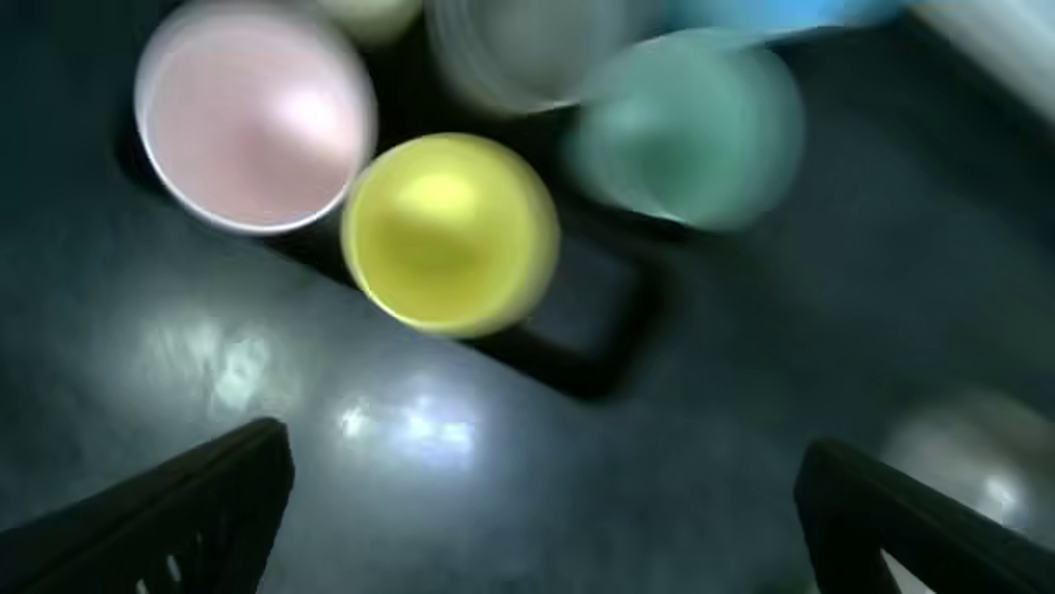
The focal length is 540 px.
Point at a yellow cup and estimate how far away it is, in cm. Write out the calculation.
Position in the image: (449, 225)
Edge pixels: (407, 323), (497, 143)
Span in the image = √((497 − 407)² + (323 − 143)²) = 201 px
Physical span ≈ 7.4 cm
Distance = focal length × physical span / span in the image = 540 × 7.4 / 201 = 19.9 cm
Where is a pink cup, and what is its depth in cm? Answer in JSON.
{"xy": [254, 93], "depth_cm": 18.7}
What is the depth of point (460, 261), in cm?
20.7
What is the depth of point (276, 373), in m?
0.273
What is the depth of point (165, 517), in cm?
7.1
